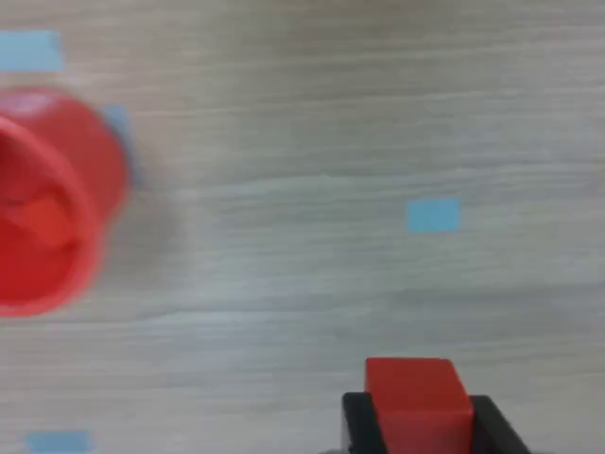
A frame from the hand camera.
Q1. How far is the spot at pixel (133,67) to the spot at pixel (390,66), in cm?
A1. 12.2

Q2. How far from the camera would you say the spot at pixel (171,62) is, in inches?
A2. 10.8

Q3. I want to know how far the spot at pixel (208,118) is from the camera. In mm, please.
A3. 288

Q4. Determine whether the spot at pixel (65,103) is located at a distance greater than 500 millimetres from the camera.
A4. Nope.

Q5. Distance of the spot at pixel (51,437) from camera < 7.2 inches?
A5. Nope.

